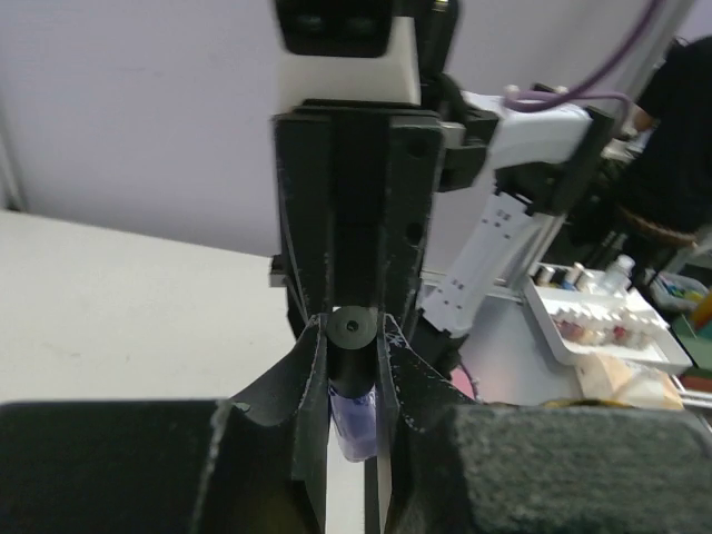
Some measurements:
What is the depth value of the surface at (425, 52)?
[A] 8.6 in
[B] 12.8 in
Answer: [A]
Looking at this photo, is the surface at (111, 132) or the surface at (308, 403) farther from where the picture was taken?
[A] the surface at (111, 132)
[B] the surface at (308, 403)
Answer: [A]
please estimate depth for the surface at (382, 49)
[A] 13.6 in
[B] 9.3 in
[C] 6.3 in
[D] 20.0 in
Answer: [C]
